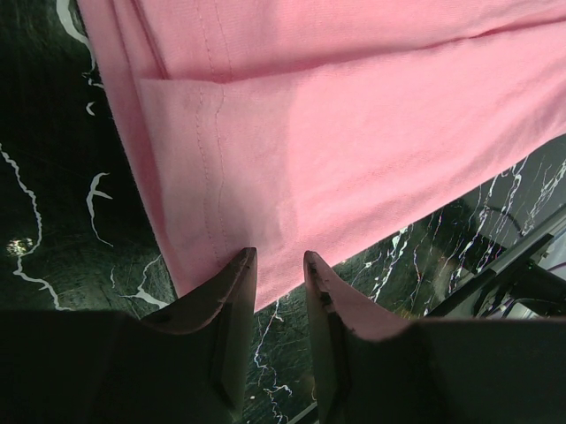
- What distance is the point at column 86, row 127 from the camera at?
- 9.6 centimetres
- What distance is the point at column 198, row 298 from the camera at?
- 9.0 centimetres
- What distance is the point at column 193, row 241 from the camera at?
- 12.9 centimetres
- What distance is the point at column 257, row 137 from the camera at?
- 11.9 centimetres
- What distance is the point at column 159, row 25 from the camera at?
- 8.6 centimetres
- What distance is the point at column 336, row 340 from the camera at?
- 6.7 centimetres
